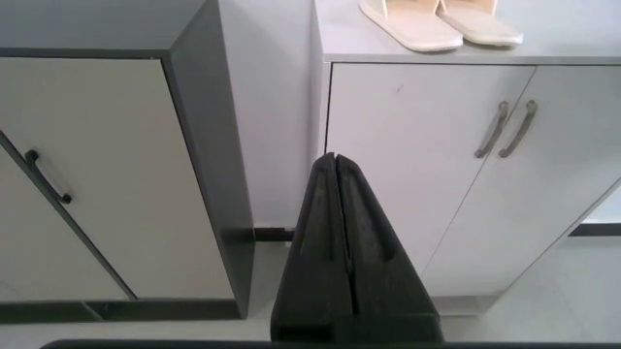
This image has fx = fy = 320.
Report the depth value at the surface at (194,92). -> 40.6 cm
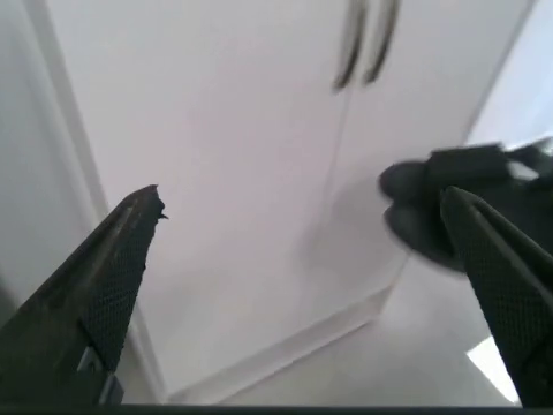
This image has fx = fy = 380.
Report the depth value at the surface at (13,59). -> 39.4 cm
